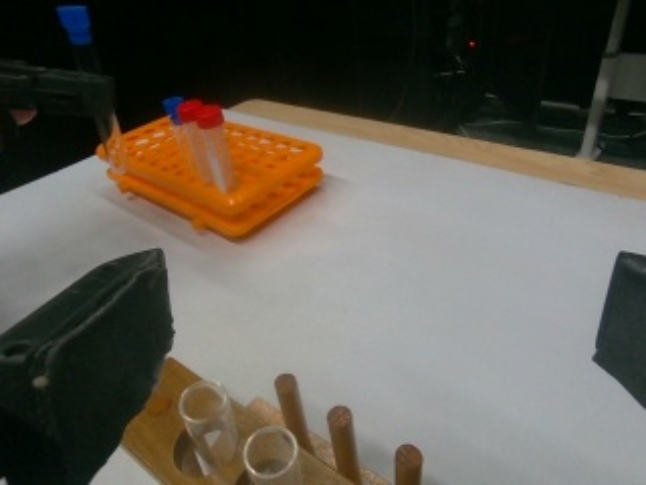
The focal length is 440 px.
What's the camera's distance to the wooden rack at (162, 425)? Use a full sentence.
From the look of it, the wooden rack at (162, 425) is 161 mm from the camera.

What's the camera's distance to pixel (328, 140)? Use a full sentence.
From the look of it, pixel (328, 140) is 549 mm from the camera.

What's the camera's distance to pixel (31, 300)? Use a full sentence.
From the look of it, pixel (31, 300) is 369 mm from the camera.

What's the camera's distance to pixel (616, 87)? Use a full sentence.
From the look of it, pixel (616, 87) is 1465 mm from the camera.

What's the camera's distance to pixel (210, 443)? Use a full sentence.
From the look of it, pixel (210, 443) is 138 mm from the camera.

